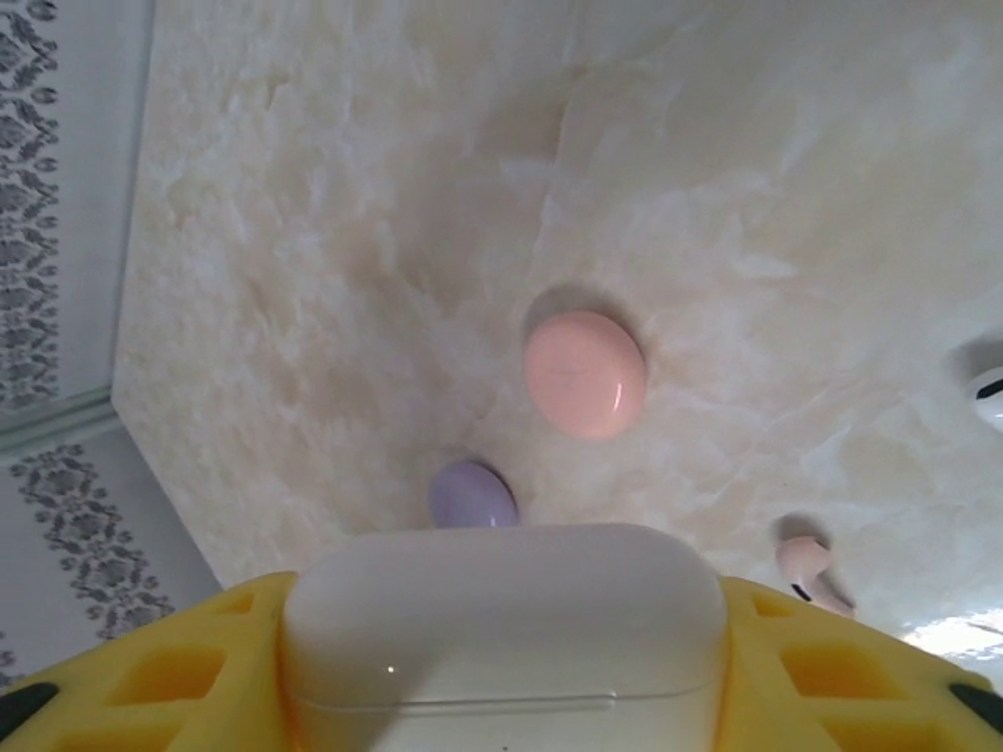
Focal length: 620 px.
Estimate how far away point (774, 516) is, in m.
0.21
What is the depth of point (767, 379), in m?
0.20
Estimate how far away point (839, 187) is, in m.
0.17
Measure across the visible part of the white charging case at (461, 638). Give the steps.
True span ≈ 5.2 cm
Edges: (282, 638), (724, 638)
Span in the image = 724 − 282 = 442 px
